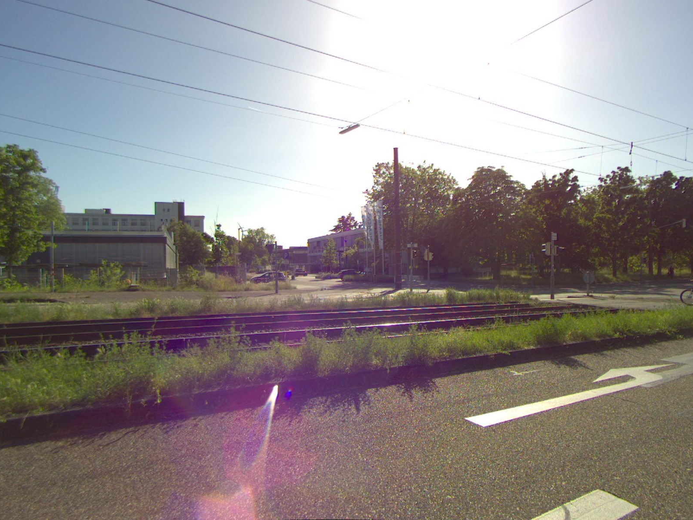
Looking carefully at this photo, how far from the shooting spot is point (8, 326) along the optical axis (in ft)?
29.1

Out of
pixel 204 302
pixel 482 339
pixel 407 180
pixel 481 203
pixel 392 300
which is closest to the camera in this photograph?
pixel 482 339

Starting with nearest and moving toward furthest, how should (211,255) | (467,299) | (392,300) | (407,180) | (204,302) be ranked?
(204,302) < (392,300) < (467,299) < (211,255) < (407,180)

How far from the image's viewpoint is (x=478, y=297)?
18.2 meters

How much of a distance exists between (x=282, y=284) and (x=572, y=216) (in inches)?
1612

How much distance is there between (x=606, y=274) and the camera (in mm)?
54633

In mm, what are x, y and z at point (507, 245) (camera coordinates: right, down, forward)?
(17057, -1481, 45777)

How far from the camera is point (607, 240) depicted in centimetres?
5388

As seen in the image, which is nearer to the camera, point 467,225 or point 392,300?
point 392,300

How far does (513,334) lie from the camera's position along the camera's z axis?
25.4 feet

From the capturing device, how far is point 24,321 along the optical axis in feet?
31.6

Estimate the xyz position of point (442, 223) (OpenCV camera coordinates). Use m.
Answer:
(11.24, -4.18, 50.88)

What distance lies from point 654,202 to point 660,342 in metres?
66.1

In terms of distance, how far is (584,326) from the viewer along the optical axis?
8365mm

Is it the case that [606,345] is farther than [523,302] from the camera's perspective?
No

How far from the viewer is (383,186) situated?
6389cm

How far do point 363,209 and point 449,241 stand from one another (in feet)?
45.7

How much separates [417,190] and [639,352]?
61.1m

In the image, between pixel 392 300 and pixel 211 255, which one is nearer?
pixel 392 300

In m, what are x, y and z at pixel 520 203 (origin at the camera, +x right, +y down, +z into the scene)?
(20.50, -6.43, 51.02)

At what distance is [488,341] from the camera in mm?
7050

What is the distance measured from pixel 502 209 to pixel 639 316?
37823 mm

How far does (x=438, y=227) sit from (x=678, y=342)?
1929 inches
